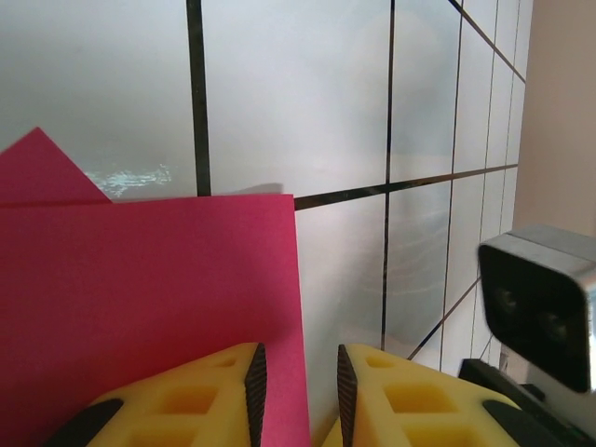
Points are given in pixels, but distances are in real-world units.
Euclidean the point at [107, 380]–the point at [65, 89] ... 5.2 cm
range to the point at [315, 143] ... 11.7 cm
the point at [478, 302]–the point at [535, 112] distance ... 30.9 cm
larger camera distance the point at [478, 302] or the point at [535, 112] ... The point at [535, 112]
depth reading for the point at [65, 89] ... 6.1 cm
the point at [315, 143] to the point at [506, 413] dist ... 8.6 cm
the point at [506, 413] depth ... 6.0 cm
